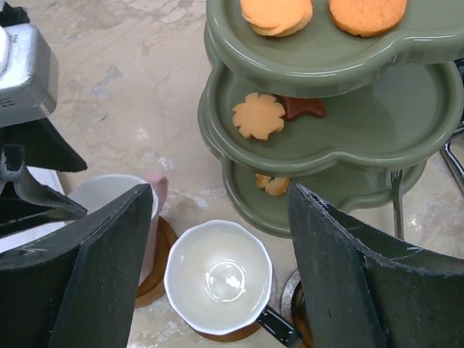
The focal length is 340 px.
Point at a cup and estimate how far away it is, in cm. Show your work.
Position in the image: (219, 266)
Opposite edges: (179, 314), (272, 277)
Span in the image = √((272 − 179)² + (314 − 277)²) = 100 px
Real span ≈ 7.5 cm
Depth = focal length × real span ÷ span in the image = 340 × 7.5 ÷ 100 = 25.5 cm
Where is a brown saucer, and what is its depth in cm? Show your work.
Position in the image: (151, 288)
Opposite edges: (147, 304), (170, 225)
Span in the image = √((170 − 147)² + (304 − 225)²) = 82 px
Real span ≈ 8.6 cm
Depth = focal length × real span ÷ span in the image = 340 × 8.6 ÷ 82 = 35.7 cm
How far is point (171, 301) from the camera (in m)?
0.25
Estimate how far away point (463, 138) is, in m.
0.40
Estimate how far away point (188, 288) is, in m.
0.27
